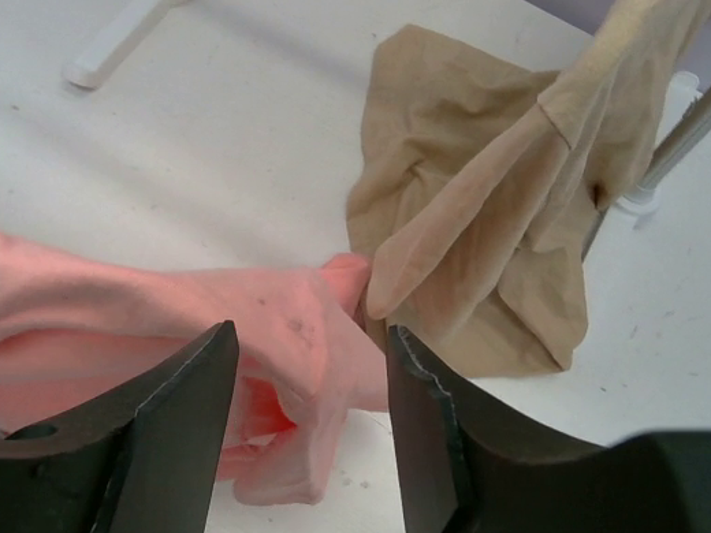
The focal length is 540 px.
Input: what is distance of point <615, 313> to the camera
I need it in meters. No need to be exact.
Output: 0.53 meters
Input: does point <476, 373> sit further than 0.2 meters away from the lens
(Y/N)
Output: Y
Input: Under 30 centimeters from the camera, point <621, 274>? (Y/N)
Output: N
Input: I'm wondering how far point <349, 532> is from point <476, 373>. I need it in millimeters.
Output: 175 millimeters
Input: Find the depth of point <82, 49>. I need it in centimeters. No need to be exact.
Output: 60 centimeters
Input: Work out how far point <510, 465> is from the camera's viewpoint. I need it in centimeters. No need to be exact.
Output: 5 centimeters
